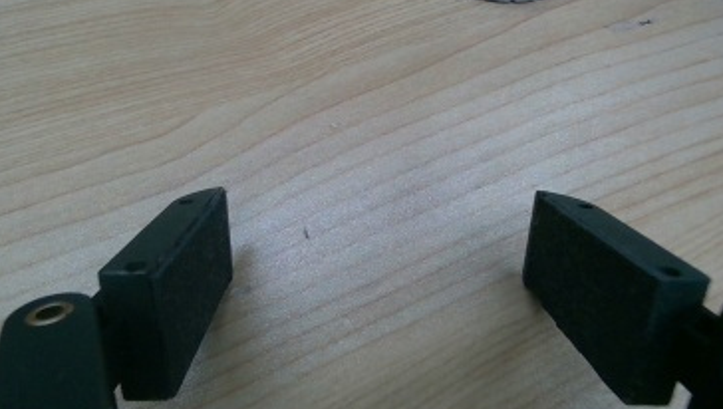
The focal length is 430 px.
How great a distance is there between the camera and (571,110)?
5.47 inches

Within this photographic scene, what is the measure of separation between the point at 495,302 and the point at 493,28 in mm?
99

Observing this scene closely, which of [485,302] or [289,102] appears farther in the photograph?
[289,102]

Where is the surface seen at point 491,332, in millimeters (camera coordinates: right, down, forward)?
(32, 31, 108)

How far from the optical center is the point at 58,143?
0.120m

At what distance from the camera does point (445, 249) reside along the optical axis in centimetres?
11.7

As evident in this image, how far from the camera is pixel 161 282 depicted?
61 millimetres

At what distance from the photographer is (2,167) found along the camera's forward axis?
0.378 ft

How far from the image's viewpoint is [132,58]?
0.136 metres

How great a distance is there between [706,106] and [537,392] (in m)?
0.110

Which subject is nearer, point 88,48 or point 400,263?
point 400,263

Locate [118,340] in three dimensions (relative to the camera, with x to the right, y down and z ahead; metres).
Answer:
(-0.035, 0.020, 0.060)

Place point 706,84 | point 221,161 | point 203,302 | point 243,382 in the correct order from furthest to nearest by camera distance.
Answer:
point 706,84, point 221,161, point 243,382, point 203,302

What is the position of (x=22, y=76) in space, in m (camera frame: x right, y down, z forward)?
(-0.108, -0.041, 0.130)

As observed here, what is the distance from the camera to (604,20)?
16.2 cm

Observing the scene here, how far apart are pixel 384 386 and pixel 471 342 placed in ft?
0.078

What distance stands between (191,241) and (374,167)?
64 mm

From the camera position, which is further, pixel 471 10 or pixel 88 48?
pixel 471 10

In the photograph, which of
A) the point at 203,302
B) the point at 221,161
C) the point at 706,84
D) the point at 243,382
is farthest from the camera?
the point at 706,84

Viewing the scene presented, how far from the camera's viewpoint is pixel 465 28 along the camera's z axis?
15.4 centimetres

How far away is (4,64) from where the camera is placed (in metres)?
0.131
